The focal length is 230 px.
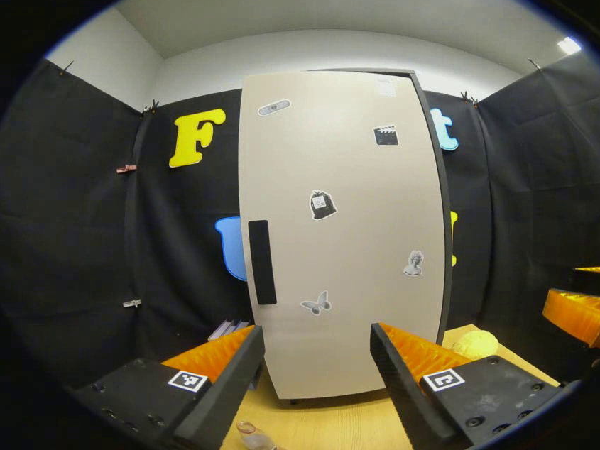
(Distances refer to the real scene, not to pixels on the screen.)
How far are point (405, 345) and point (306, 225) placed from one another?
0.306 metres

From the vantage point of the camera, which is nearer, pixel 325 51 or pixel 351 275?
pixel 351 275

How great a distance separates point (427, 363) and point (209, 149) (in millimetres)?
1087

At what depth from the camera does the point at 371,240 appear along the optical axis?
38.4 centimetres

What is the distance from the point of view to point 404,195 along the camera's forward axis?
0.371 m

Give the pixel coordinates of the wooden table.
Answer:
(346,429)

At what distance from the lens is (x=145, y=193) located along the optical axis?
92.1cm

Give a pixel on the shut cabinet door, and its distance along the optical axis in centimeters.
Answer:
(346, 245), 39.0 centimeters

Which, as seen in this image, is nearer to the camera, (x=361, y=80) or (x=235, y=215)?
(x=361, y=80)

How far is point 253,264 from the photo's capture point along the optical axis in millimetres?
399

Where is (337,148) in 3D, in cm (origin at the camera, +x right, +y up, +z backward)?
(6.7, 15.7, -38.5)

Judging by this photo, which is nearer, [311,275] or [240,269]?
[311,275]

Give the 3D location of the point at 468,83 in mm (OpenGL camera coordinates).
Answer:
(1101, 1080, -901)

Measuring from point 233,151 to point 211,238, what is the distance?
17.30 inches

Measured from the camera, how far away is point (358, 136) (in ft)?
1.246

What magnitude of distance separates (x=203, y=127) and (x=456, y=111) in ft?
4.561

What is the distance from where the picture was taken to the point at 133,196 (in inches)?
35.78

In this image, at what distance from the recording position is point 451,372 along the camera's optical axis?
0.059 meters

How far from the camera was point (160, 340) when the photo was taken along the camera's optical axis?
0.908m
